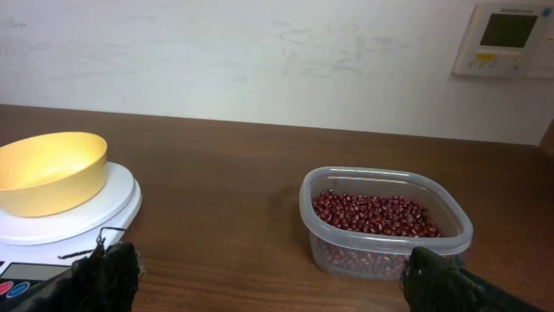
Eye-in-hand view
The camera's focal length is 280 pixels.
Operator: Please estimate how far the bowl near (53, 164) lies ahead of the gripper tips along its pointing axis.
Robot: 24.0 centimeters
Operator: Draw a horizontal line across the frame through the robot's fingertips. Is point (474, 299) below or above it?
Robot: below
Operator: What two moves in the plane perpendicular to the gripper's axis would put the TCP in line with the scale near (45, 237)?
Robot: 22.5 centimeters left, 11.5 centimeters down
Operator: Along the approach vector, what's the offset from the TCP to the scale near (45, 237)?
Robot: 14.0 centimeters
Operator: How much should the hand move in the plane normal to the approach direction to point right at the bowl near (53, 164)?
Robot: 28.0 centimeters left, 8.4 centimeters down
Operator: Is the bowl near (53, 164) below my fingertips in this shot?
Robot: no
